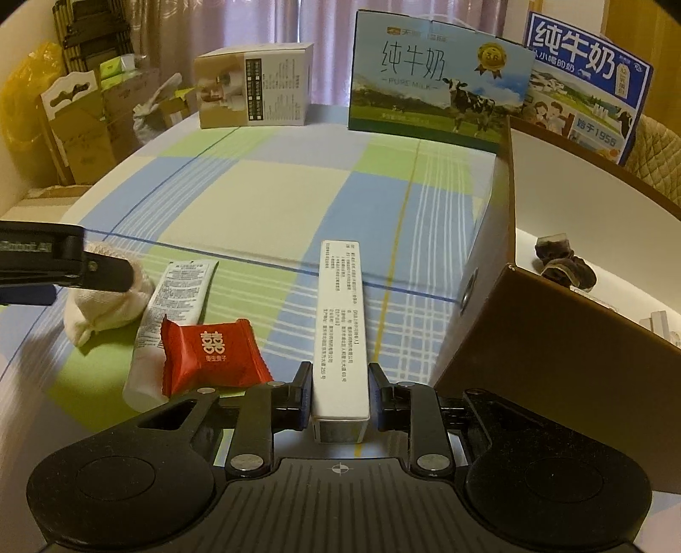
* **closest between the point at (549,229) and the point at (236,166):** the point at (549,229)
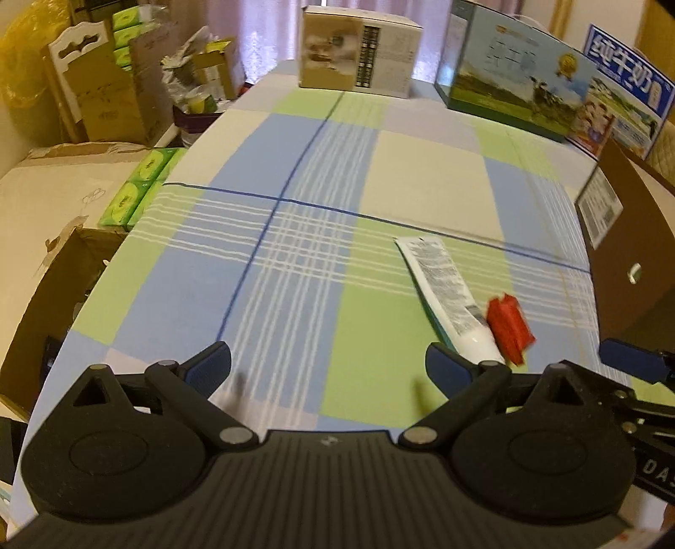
* **closest between the point at (206,69) and the point at (268,211):** the point at (268,211)
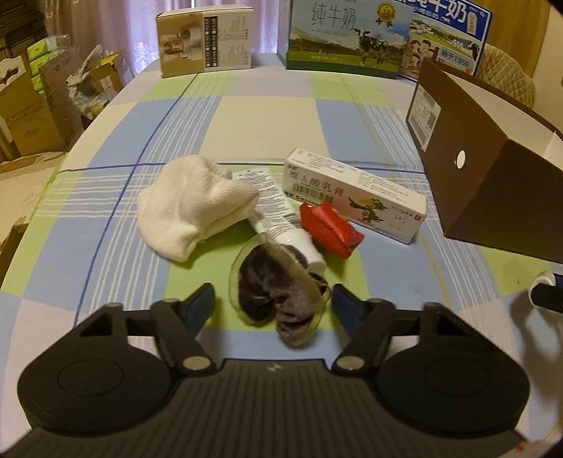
* **closest between the point at (369,163) and the point at (254,210):** the point at (254,210)
